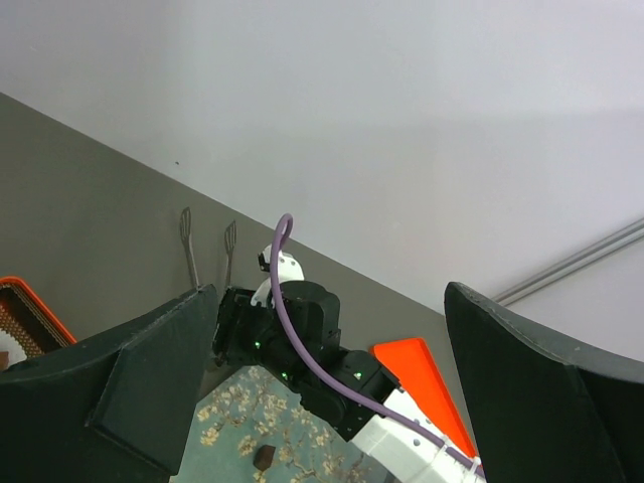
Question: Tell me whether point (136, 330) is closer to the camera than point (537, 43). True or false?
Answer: true

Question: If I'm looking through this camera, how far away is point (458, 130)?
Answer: roughly 66.9 centimetres

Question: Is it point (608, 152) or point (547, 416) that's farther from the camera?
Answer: point (608, 152)

